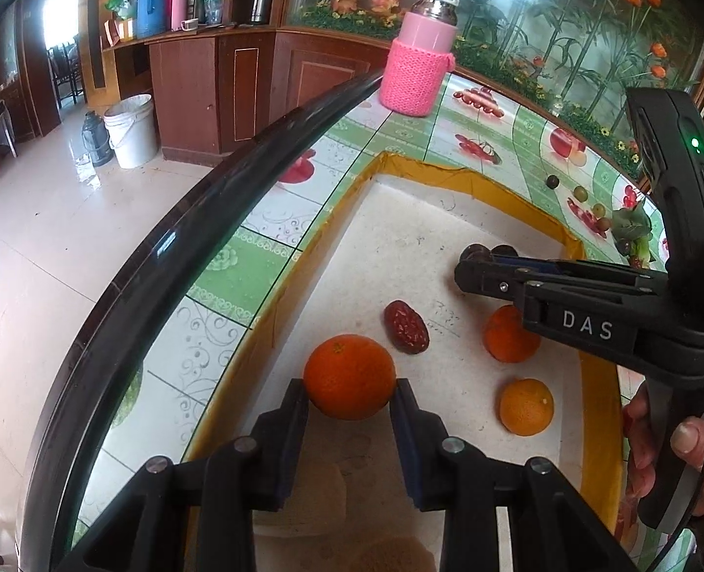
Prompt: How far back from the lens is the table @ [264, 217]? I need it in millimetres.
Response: 190 mm

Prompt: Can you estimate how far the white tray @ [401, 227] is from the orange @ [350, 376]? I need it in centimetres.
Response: 13.6 cm

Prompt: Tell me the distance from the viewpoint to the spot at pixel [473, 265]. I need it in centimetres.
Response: 15.9 cm

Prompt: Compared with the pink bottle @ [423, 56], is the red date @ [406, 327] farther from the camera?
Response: No

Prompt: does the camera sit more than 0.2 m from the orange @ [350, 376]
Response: No

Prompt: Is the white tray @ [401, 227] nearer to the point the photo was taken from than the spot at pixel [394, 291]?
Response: No

